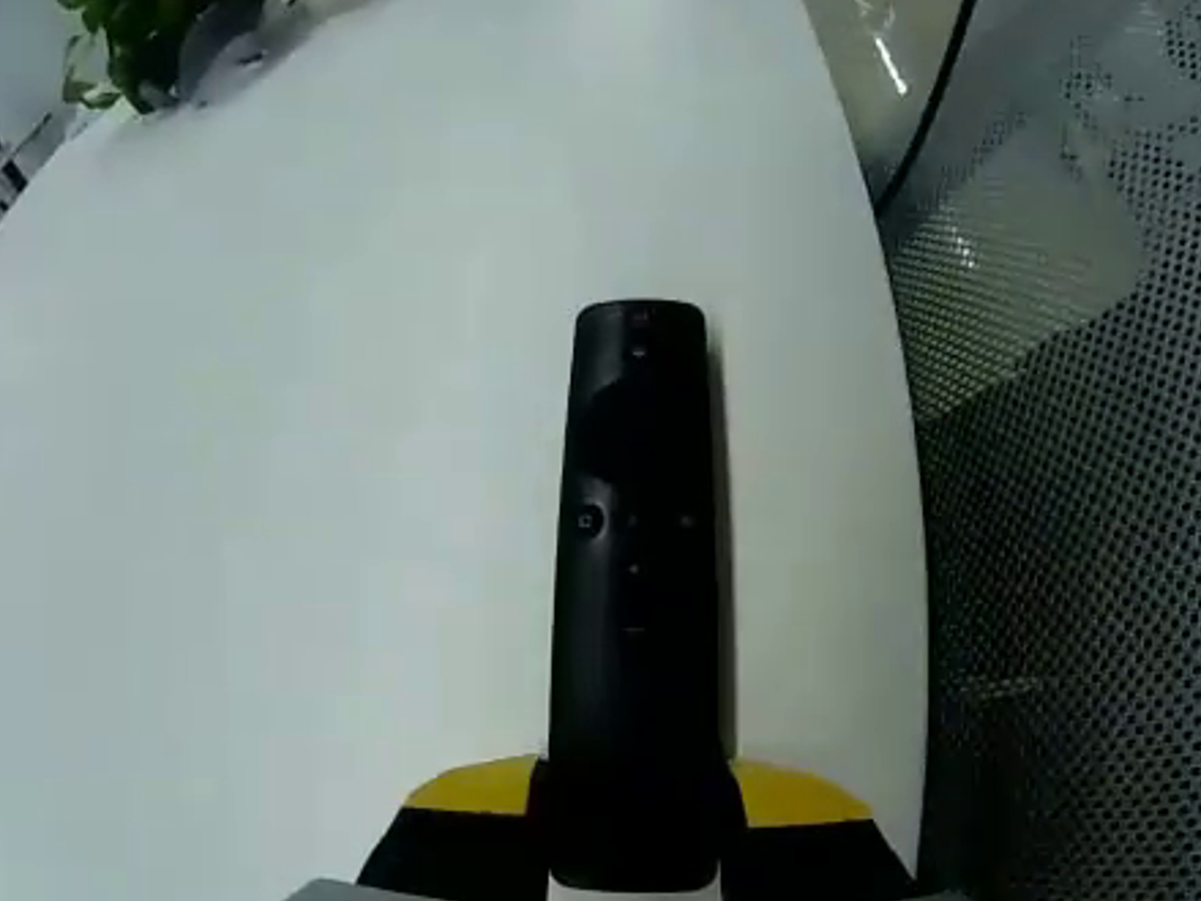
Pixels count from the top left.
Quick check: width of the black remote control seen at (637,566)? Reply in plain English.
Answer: Looks like 3.5 cm.
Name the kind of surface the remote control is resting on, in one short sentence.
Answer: It is resting on a smooth white tabletop.
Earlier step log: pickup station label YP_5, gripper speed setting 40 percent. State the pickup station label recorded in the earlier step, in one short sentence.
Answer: The pickup station label was YP_5.
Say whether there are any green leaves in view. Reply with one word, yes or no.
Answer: Yes
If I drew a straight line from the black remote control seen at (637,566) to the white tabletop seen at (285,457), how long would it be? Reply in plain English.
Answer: Close to 13.2 cm.
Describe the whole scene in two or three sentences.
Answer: A black remote control lies on a smooth white surface, with its lower end between two black and yellow gripper fingers. Green leaves are visible at the upper left. On the right, beyond the curved edge of the surface, there is a dark perforated or mesh material and a black cable.
